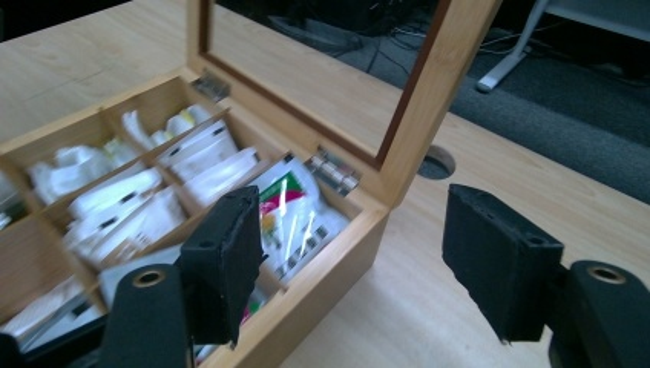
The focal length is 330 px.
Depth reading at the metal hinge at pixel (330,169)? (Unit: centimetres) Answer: Close to 22.6 centimeters.
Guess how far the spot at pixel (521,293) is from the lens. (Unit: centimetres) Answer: 6.9 centimeters or so.
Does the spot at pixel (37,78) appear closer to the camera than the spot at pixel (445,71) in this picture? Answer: no
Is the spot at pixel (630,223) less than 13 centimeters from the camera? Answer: no
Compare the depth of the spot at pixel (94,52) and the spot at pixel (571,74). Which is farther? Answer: the spot at pixel (571,74)
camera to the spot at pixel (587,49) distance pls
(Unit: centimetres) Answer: It's roughly 169.5 centimeters from the lens.
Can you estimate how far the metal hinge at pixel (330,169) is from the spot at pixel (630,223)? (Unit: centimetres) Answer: Roughly 28.3 centimeters.
